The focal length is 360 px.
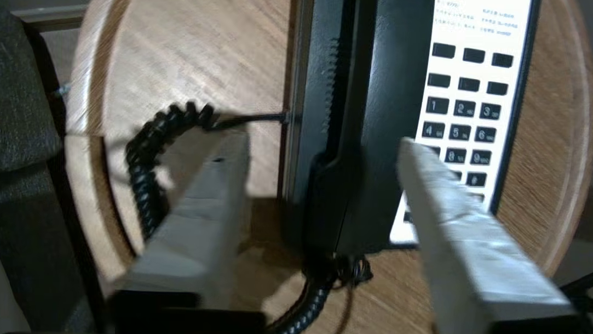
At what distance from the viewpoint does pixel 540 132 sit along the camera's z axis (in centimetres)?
32.2

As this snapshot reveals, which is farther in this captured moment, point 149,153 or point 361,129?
point 149,153

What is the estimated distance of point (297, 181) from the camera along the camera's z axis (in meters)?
0.20

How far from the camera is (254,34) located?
233 millimetres

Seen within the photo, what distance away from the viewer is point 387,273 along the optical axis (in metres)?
0.28

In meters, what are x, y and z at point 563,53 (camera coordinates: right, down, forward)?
(0.223, -0.095, 0.301)

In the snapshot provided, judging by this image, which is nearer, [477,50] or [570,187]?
[477,50]

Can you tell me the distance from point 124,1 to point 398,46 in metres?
0.16

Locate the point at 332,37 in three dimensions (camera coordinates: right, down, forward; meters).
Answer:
(0.019, -0.068, 0.188)

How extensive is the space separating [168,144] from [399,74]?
0.464 feet

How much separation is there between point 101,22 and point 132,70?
0.098ft

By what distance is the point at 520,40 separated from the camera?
0.724 feet

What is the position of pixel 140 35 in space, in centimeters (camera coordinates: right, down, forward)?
(-9.4, -8.0, 21.6)

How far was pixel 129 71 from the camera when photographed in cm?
21.5

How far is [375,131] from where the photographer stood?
0.17 meters

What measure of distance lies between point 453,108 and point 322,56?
0.09 meters

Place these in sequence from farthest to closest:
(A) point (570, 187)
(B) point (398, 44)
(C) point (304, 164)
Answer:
(A) point (570, 187), (C) point (304, 164), (B) point (398, 44)

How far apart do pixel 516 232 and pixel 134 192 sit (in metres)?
0.31

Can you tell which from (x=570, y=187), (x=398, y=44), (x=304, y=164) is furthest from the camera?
(x=570, y=187)

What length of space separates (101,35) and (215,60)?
6.6cm

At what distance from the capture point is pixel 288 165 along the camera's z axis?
216 mm

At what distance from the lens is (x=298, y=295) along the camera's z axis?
10.30 inches

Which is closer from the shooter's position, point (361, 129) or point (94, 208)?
point (361, 129)
